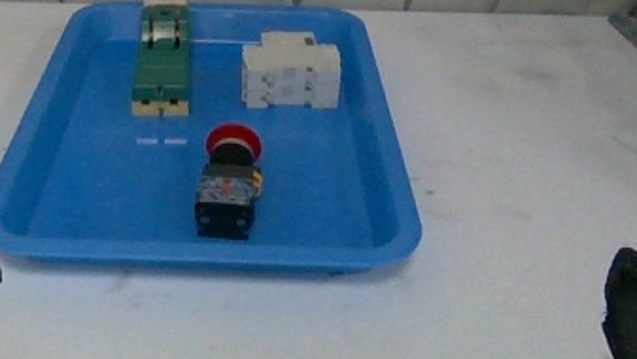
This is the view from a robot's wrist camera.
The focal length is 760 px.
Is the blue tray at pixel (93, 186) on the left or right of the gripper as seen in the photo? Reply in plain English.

Compared with the jaws, the blue tray at pixel (93, 186) is off to the left.

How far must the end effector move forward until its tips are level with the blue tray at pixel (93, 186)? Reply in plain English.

The along-axis distance from the fingertips to the blue tray at pixel (93, 186) works out to 13.5 inches.

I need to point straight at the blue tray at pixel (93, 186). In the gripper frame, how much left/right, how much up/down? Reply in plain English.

The in-plane displacement from the gripper axis to the blue tray at pixel (93, 186) amounts to 3.8 inches left and 10.1 inches down.

